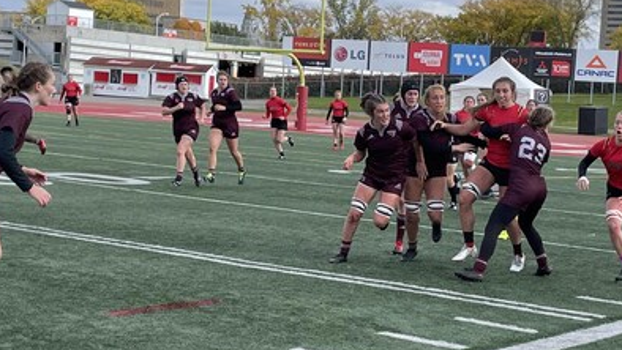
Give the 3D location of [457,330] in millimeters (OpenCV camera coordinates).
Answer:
(1028, 1096, 8246)

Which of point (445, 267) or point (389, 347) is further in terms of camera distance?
point (445, 267)

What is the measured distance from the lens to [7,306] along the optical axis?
8427 millimetres

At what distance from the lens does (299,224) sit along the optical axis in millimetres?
14094

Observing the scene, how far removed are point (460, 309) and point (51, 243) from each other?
4455 millimetres

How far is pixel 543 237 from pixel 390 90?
57.5 metres

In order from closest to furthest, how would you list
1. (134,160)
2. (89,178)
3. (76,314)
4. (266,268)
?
(76,314), (266,268), (89,178), (134,160)

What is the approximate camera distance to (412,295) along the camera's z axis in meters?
9.58

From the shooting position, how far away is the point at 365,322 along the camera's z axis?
8.38 meters

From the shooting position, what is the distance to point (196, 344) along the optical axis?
7.48 metres

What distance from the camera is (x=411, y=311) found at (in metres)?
8.88

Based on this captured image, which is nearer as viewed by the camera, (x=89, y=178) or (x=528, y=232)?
(x=528, y=232)

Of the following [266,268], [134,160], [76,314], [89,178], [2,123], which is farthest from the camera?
[134,160]

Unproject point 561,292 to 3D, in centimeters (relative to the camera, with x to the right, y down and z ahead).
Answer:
(217, 102, 1009)

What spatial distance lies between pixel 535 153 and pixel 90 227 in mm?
5038

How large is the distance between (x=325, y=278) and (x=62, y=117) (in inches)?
1306

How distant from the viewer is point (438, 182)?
11.8 m

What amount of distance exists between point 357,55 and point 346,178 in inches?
1831

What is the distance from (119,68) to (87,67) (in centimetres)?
266

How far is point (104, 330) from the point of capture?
778cm

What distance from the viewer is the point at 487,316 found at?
883 cm

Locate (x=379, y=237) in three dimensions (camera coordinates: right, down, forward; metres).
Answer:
(0.78, 0.71, 13.37)

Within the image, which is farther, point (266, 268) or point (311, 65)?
point (311, 65)
